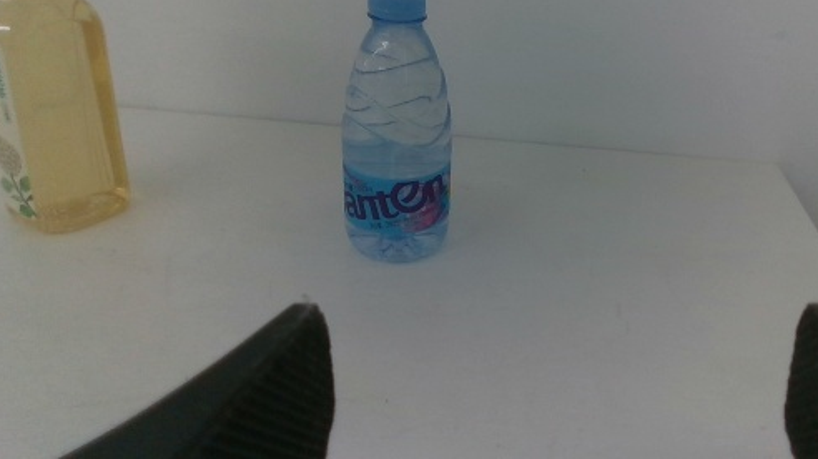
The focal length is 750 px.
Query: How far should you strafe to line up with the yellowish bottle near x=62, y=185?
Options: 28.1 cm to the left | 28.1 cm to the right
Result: 28.1 cm to the left
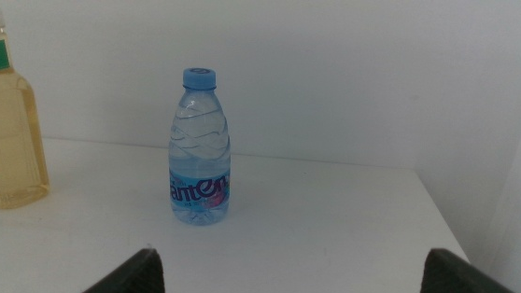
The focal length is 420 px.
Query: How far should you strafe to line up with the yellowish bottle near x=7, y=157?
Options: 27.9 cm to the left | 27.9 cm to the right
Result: 27.9 cm to the left
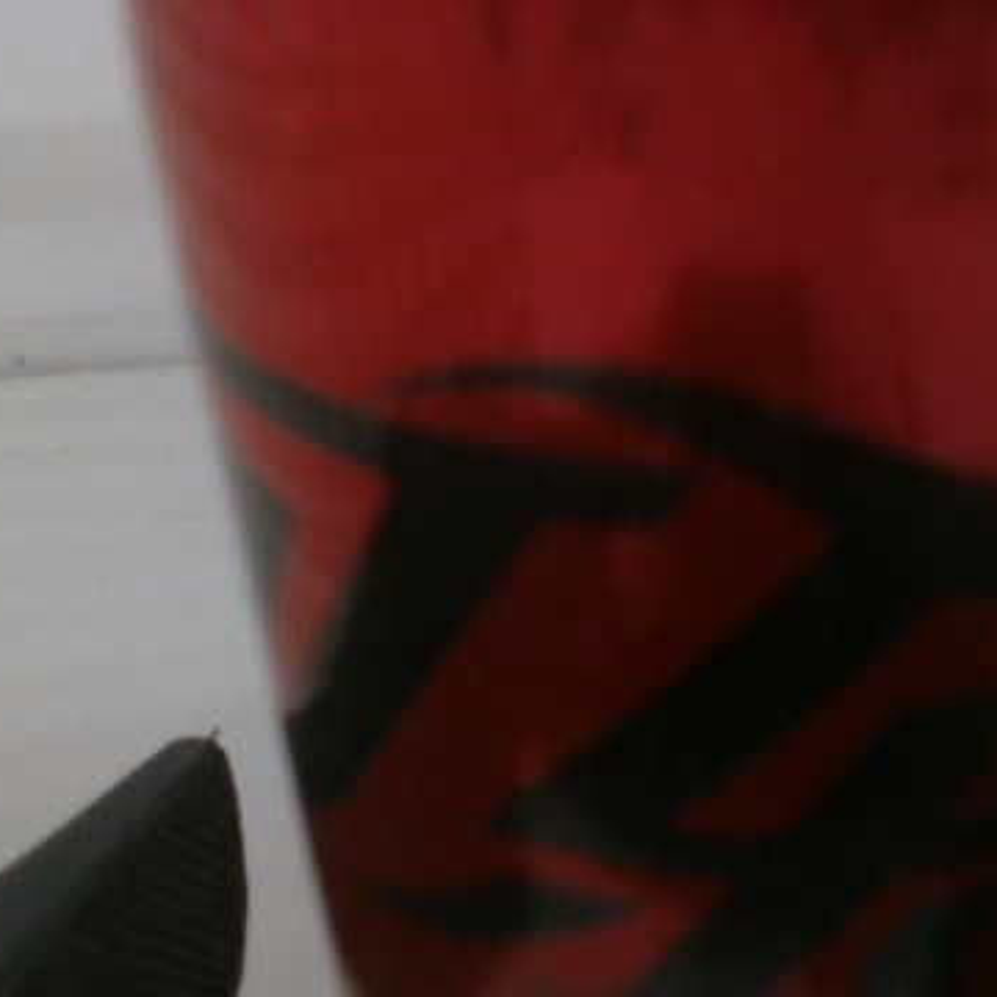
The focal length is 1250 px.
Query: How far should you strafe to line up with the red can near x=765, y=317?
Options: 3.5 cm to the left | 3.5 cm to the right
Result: 3.5 cm to the right
